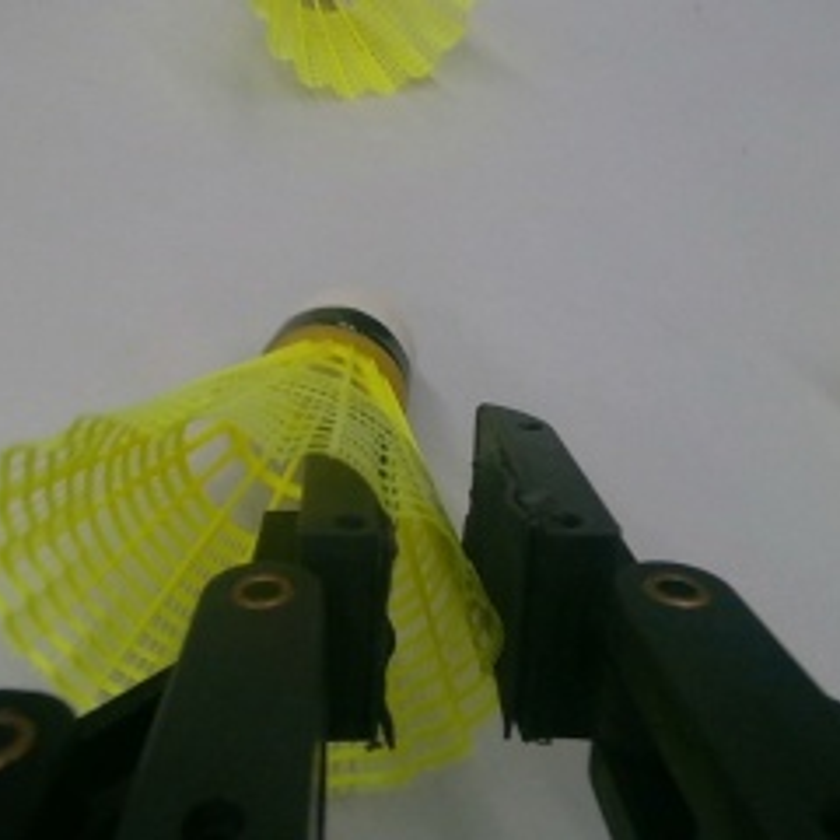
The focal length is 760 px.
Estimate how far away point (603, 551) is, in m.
0.073
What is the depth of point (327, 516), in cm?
7.8
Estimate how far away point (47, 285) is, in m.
0.162
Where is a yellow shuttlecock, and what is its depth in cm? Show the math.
Pixel: (362, 43)
Edges: (271, 49), (446, 49)
Size in the image = 446 − 271 = 175 px
Real size ≈ 5.1 cm
Distance = focal length × real size / size in the image = 760 × 5.1 / 175 = 22.1 cm
